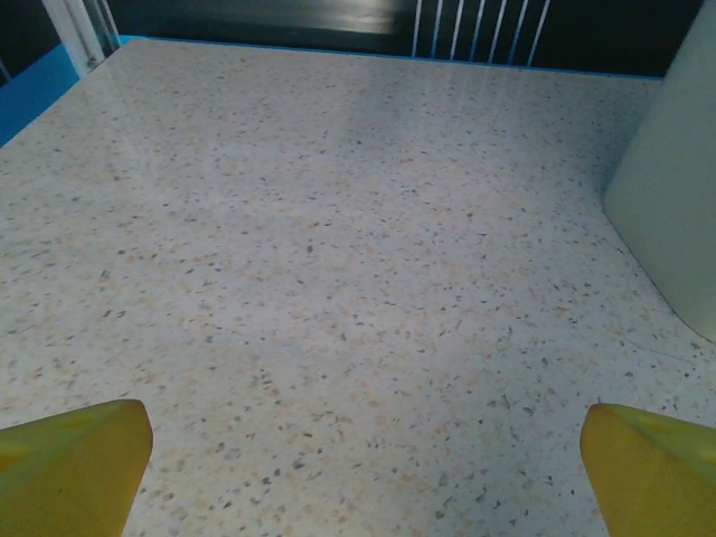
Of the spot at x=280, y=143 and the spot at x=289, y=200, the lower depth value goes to the spot at x=289, y=200.
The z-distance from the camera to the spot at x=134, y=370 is 182 mm.
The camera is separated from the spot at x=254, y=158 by 283 mm.
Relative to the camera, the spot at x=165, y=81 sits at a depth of 352 mm.
